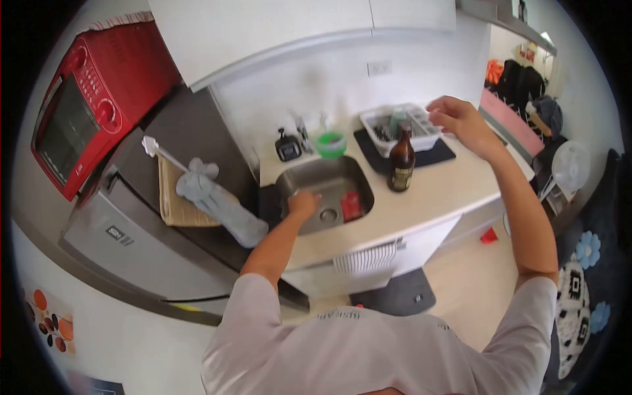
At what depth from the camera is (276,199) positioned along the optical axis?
34.70 inches

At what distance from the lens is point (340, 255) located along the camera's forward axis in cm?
68.2

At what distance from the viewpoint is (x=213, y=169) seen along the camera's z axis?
404mm

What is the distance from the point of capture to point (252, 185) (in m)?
0.85

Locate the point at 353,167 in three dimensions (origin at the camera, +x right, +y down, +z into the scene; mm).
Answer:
(155, -179, 934)

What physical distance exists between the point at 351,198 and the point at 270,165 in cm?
41.4

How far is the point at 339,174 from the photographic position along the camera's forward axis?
3.109ft

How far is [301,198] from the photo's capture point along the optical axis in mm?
579

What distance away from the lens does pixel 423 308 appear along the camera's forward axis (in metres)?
1.16

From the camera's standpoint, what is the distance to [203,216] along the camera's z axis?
42.1 cm

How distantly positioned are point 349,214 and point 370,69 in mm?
665

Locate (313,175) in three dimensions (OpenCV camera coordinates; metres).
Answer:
(-0.033, -0.140, 0.943)

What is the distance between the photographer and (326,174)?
3.109 ft

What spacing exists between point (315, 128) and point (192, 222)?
691 mm

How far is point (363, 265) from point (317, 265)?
18.6 centimetres

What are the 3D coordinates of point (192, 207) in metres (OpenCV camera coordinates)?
(-0.285, 0.004, 0.384)
